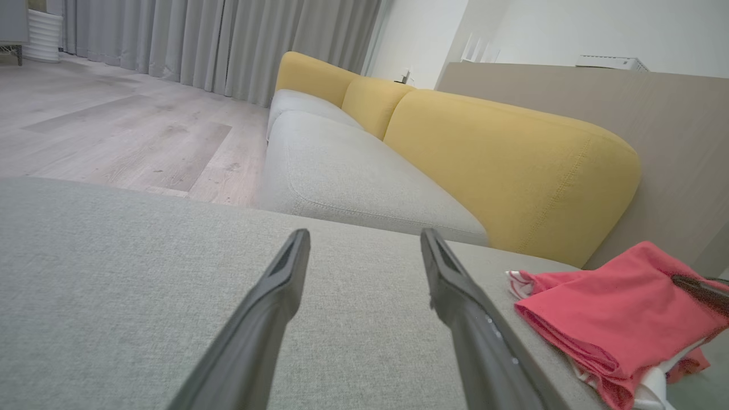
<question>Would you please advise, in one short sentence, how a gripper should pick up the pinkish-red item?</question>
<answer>Pinch a loose fold gently and lift slowly so it doesn't snag.</answer>
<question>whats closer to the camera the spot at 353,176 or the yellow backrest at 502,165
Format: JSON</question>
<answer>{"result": "spot at 353,176"}</answer>
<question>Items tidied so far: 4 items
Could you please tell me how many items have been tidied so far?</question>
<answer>4 items</answer>
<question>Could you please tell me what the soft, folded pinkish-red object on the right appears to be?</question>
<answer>A folded cloth or garment</answer>
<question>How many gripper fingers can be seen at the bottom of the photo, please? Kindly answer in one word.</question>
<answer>Two</answer>
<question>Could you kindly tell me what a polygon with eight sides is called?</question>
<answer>An octagon</answer>
